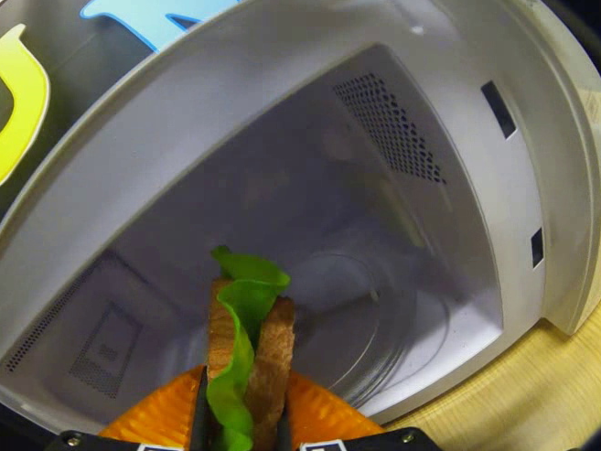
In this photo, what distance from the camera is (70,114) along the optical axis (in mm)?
298

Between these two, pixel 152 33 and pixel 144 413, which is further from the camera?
pixel 152 33

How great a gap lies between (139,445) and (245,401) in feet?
0.152

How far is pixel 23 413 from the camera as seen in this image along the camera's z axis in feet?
0.228

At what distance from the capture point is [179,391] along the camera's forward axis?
9.4cm

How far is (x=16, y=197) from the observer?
0.960 ft

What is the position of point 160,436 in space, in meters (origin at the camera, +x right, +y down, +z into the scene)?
(-0.040, 0.076, 0.062)

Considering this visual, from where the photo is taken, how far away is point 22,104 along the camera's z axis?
10.26 inches

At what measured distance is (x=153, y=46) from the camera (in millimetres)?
310

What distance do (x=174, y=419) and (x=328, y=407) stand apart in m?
0.059

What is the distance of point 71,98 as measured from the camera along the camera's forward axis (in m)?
0.293

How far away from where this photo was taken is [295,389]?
109 millimetres

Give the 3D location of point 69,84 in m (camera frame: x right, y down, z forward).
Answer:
(-0.318, -0.251, 0.286)

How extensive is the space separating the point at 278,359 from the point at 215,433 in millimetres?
43

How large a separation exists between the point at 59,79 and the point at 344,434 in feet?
1.764
